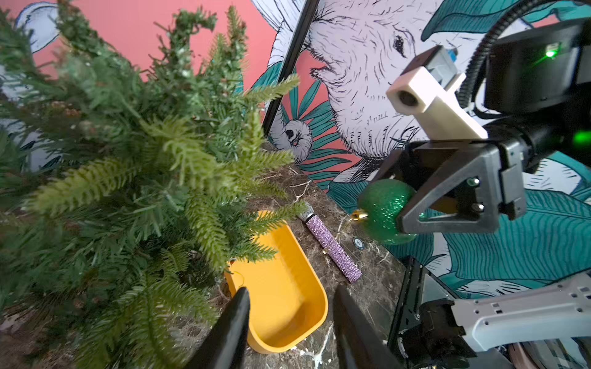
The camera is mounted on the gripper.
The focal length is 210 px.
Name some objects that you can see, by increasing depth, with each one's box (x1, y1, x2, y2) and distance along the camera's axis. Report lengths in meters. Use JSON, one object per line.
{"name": "small round metal object", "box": [398, 90, 418, 107], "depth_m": 0.185}
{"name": "yellow plastic tray", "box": [225, 224, 328, 354], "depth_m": 0.433}
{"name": "pink glittery tube", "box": [305, 215, 361, 283], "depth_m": 0.585}

